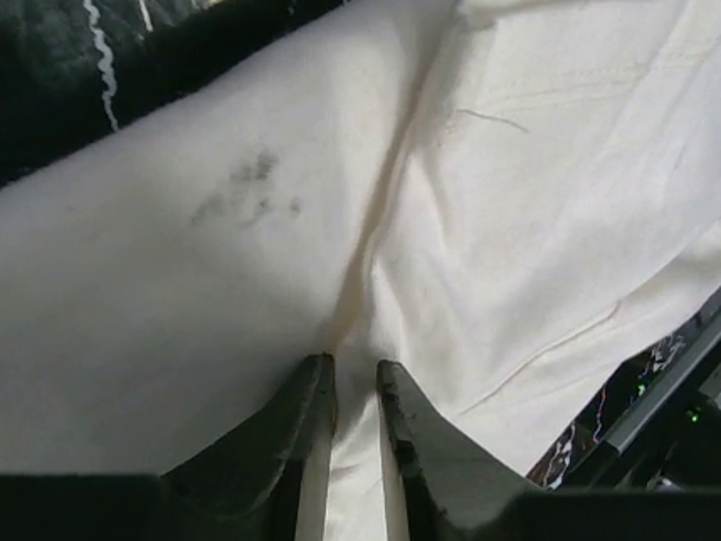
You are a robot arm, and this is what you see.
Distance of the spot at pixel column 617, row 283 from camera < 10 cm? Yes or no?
no

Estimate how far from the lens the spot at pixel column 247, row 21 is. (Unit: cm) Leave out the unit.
10.8

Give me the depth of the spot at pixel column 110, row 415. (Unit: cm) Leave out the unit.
10.7

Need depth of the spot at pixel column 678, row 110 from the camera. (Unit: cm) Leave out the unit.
17.5

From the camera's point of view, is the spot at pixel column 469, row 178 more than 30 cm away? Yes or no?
no

